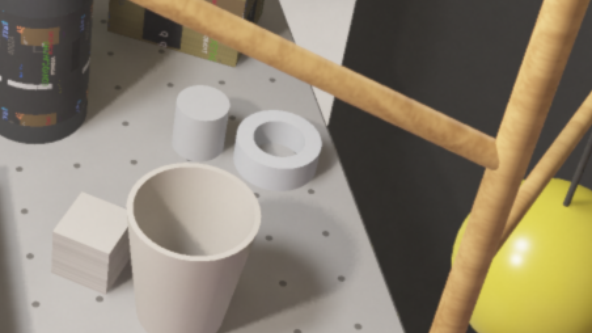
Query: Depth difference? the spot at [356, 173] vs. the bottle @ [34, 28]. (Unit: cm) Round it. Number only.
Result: 52
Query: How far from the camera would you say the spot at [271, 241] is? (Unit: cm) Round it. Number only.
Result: 75
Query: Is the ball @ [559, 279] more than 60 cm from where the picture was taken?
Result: no
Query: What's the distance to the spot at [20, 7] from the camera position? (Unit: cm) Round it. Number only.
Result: 70
